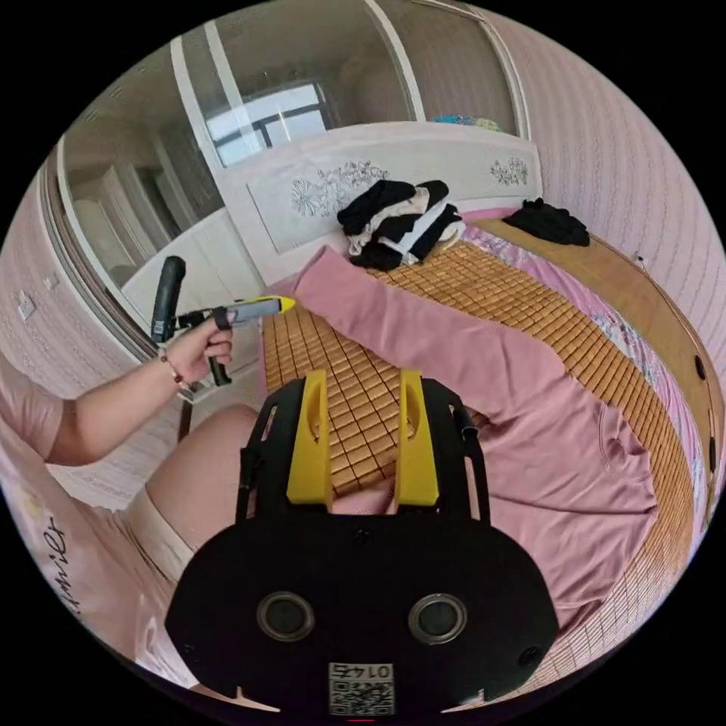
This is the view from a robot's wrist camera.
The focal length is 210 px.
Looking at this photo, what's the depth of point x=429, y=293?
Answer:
570 mm, roughly.
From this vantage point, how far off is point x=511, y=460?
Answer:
283 mm from the camera.
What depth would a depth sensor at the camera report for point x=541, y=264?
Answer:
574 mm from the camera.
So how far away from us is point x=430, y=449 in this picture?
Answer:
It's about 72 mm away.
